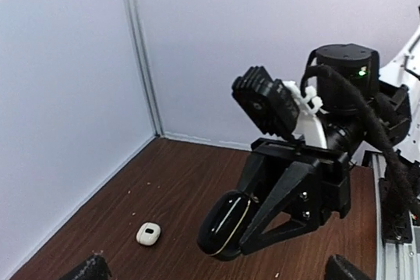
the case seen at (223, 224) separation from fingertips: 88 millimetres
